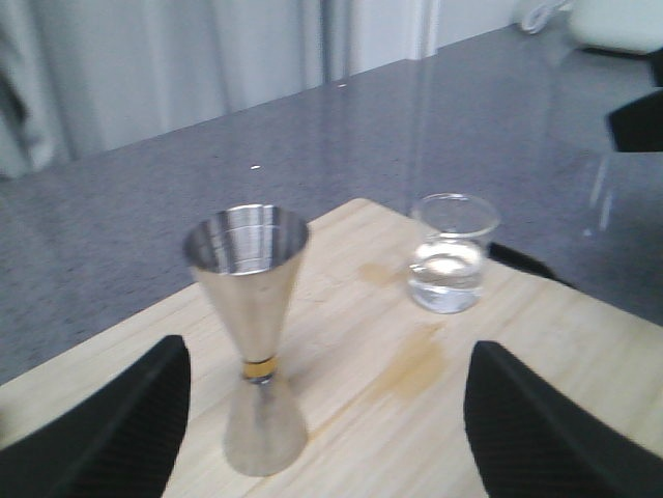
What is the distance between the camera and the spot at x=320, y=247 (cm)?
About 39 centimetres from the camera.

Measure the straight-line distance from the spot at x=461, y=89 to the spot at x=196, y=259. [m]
About 0.66 metres.

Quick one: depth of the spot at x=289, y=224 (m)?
Estimated at 0.20 metres.

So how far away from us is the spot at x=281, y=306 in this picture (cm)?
It's about 19 centimetres away.

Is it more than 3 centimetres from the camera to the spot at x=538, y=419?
yes

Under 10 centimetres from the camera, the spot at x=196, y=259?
no

